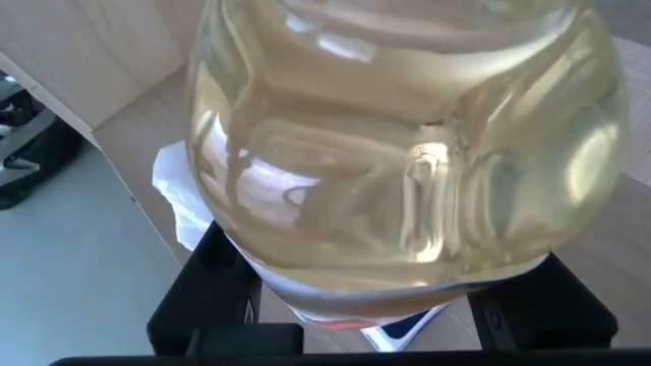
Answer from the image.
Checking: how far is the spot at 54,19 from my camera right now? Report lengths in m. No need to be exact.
0.51 meters or so.
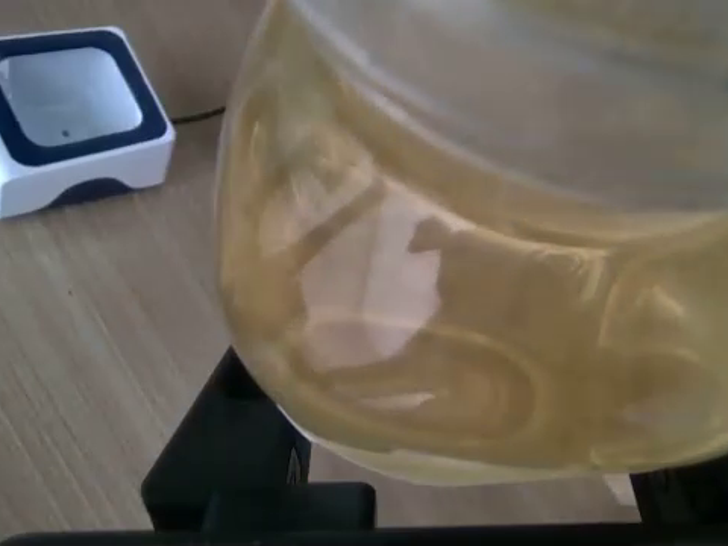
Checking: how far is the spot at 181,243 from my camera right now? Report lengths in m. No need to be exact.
0.40 meters or so.
